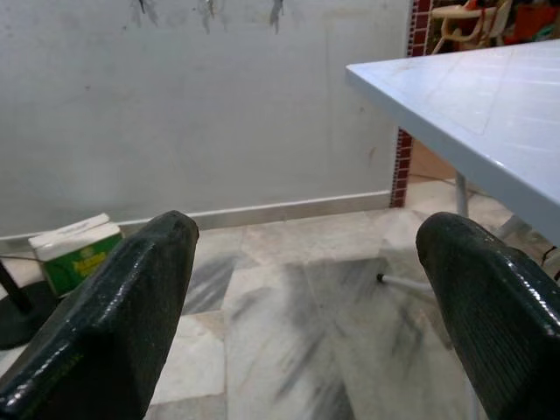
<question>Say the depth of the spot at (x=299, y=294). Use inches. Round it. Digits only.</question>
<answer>49</answer>
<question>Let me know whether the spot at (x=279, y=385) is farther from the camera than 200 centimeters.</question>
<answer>No</answer>
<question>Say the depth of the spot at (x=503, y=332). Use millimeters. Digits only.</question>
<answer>66</answer>
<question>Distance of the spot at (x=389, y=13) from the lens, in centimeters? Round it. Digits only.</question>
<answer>125</answer>
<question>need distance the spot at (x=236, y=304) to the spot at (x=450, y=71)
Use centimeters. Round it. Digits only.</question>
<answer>94</answer>
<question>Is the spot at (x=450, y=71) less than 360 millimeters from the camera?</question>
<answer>No</answer>
